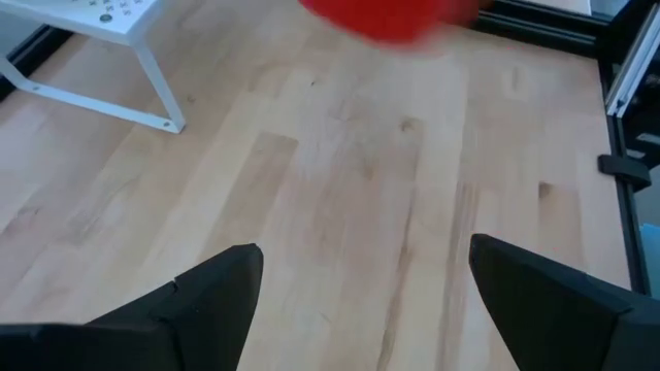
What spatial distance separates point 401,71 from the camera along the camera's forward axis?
455mm

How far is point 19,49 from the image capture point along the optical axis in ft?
1.315

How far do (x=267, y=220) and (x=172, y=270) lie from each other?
9.9 centimetres

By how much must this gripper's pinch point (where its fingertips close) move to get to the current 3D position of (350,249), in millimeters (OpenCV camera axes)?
(7, 41, 222)

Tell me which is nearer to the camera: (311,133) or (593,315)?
(593,315)

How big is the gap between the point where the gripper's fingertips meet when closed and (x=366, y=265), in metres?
0.224

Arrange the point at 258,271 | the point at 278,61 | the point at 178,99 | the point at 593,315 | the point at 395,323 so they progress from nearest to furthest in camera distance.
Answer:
the point at 593,315 → the point at 258,271 → the point at 395,323 → the point at 178,99 → the point at 278,61

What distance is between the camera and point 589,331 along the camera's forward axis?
2.48 inches

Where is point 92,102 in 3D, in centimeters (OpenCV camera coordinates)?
(-28.7, -10.4, 39.5)

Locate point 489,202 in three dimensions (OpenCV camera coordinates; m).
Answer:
(0.172, 0.015, 0.366)

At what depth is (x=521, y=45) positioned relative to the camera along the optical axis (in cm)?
49.8

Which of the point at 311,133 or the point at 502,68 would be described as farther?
the point at 502,68

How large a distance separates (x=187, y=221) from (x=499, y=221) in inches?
12.84

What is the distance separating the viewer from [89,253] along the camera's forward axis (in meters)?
0.313

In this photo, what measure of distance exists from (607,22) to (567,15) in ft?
0.175

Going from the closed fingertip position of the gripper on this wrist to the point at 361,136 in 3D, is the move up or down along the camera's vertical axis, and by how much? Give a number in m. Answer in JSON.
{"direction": "up", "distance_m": 0.082}

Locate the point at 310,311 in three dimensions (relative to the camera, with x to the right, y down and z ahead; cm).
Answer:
(-2.0, 11.1, 30.2)

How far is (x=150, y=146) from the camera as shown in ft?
1.222

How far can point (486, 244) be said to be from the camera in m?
0.097

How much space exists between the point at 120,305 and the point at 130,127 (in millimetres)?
202

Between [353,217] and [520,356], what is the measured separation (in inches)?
10.48

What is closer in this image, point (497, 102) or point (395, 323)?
point (395, 323)

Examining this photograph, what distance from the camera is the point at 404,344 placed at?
0.293m

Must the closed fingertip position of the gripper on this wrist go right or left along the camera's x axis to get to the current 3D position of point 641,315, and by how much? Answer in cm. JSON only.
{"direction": "right", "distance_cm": 4.3}

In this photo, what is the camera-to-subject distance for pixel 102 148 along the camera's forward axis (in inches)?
14.45

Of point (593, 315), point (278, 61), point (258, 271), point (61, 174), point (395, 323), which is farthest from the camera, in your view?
point (278, 61)

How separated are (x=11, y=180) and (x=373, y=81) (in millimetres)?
421
